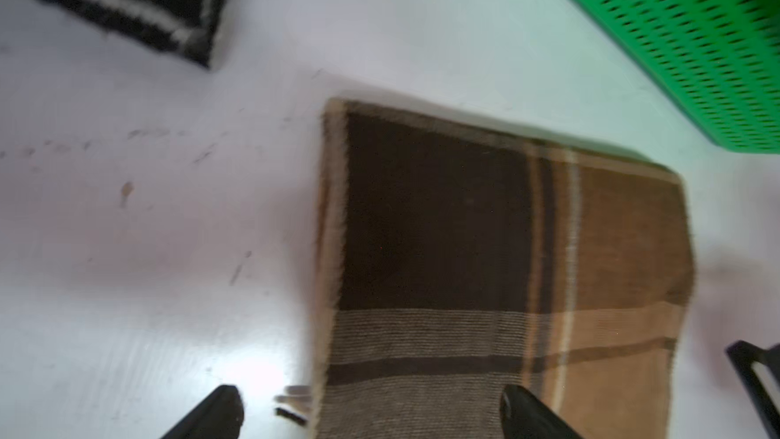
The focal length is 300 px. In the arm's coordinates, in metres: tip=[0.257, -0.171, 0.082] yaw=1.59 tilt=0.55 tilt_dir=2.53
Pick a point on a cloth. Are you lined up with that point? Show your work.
Cloth: pixel (504, 252)
Going straight down, the gripper lands at: (340, 356)
Gap right in the picture ~ 0.091 m
Gap up in the picture ~ 0.040 m
Picture right, in the arm's axes = (cos(yaw), sin(yaw)) = (cos(1.59), sin(1.59)) = (-0.019, 1.000)
Picture up, in the arm's axes = (-sin(yaw), cos(yaw)) = (-1.000, -0.019)
Move = gap right * picture right + gap up * picture up = 0.091 * (-0.019, 1.000) + 0.040 * (-1.000, -0.019) = (-0.042, 0.090) m
Target = tip + move = (0.257, -0.171) + (-0.042, 0.090) = (0.215, -0.081) m
Distance to move = sqrt((-0.042)**2 + 0.090**2) = 0.099 m
Lined up (within 0.02 m)? 0.099 >= 0.02, so no
